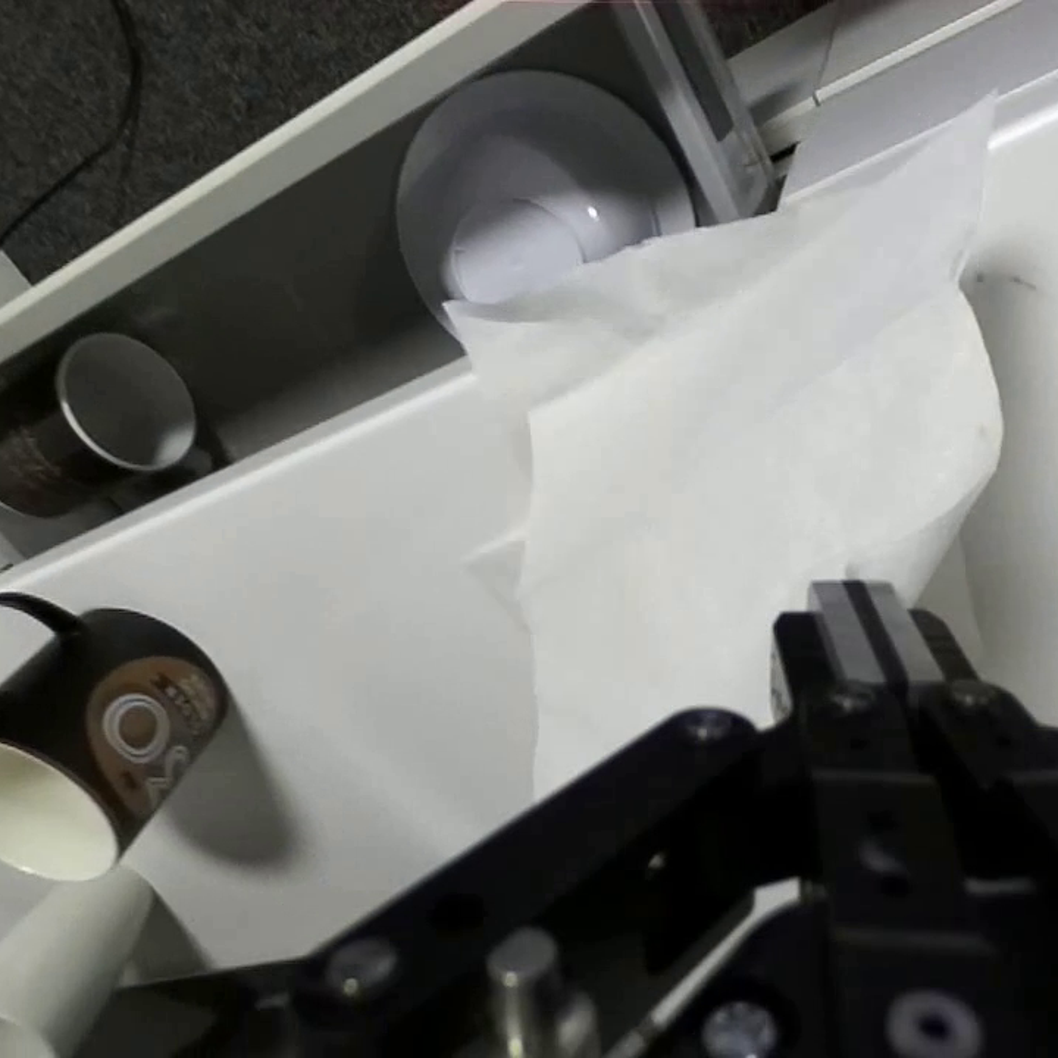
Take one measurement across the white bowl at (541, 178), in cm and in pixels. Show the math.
Real span ≈ 14.9 cm
Edges: (397, 231), (649, 125)
Span in the image = √((649 - 397)² + (231 - 125)²) = 273 px
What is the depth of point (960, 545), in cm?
36.8
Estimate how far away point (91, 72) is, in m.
1.29
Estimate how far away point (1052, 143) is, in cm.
29.0
